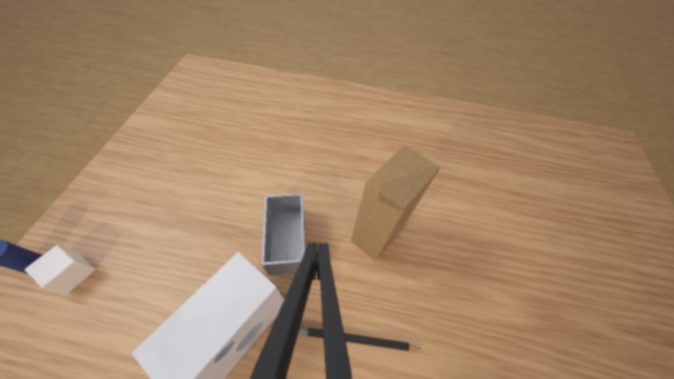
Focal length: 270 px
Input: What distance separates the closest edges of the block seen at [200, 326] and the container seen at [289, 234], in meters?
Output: Approximately 0.01 metres
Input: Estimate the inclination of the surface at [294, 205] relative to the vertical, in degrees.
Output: Approximately 1 degree
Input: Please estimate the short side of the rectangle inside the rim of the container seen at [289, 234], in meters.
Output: Approximately 0.05 metres
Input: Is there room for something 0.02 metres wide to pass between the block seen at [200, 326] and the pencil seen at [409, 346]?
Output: Yes
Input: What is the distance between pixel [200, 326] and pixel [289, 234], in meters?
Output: Approximately 0.17 metres
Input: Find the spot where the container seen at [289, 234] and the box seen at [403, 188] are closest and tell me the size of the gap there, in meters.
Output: Approximately 0.07 metres
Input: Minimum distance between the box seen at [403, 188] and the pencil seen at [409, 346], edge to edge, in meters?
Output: Approximately 0.09 metres
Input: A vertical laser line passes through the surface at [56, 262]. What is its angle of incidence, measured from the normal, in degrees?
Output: Approximately 0 degrees
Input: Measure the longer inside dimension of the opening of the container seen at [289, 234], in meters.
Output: Approximately 0.09 metres
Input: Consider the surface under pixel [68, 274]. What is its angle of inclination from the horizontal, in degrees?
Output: Approximately 89 degrees
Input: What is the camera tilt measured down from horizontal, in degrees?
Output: Approximately 58 degrees
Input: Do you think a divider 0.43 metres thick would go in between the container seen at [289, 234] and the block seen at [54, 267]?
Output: No
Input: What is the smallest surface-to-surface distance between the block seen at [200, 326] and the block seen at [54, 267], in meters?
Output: Approximately 0.17 metres
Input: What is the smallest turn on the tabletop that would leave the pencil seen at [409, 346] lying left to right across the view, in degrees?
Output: Approximately 7 degrees
